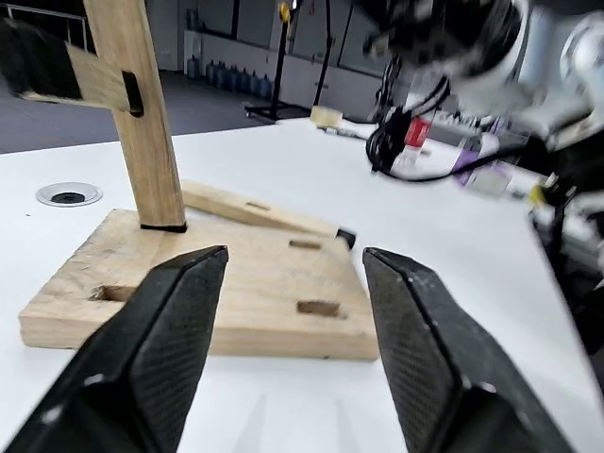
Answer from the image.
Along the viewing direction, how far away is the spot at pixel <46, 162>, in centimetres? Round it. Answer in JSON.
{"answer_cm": 36}

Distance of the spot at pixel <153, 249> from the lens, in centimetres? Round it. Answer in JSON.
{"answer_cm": 23}

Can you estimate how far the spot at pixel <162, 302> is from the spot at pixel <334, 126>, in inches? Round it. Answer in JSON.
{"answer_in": 39}

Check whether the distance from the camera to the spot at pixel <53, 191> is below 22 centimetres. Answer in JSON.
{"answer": false}

